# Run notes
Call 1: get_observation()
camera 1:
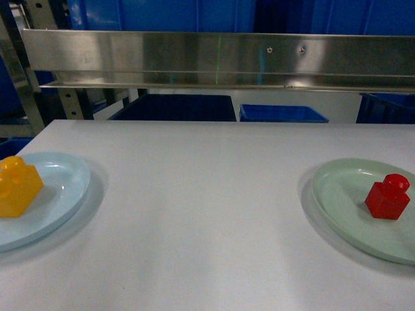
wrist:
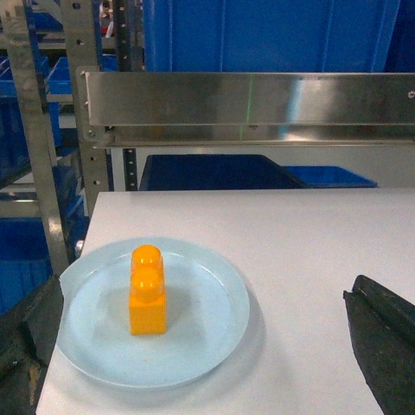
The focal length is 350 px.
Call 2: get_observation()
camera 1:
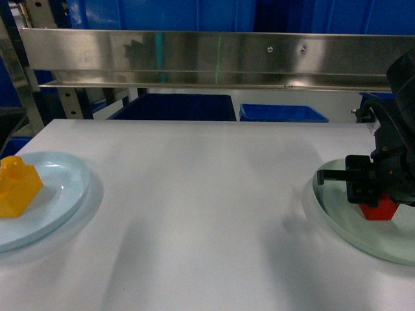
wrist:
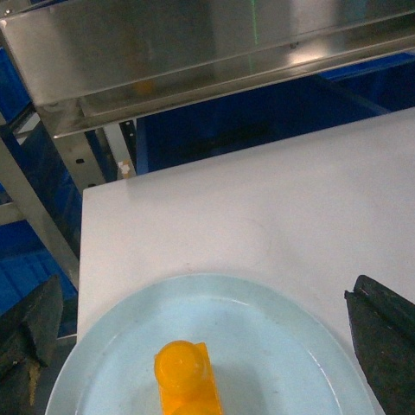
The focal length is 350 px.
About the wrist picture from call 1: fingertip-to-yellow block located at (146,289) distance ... 18.9 centimetres
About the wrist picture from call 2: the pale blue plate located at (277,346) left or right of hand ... right
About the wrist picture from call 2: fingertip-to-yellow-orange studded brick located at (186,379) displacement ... 0.1 centimetres to the left / 8.3 centimetres down / 2.8 centimetres forward
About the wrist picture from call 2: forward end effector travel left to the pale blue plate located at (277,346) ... 7.5 centimetres
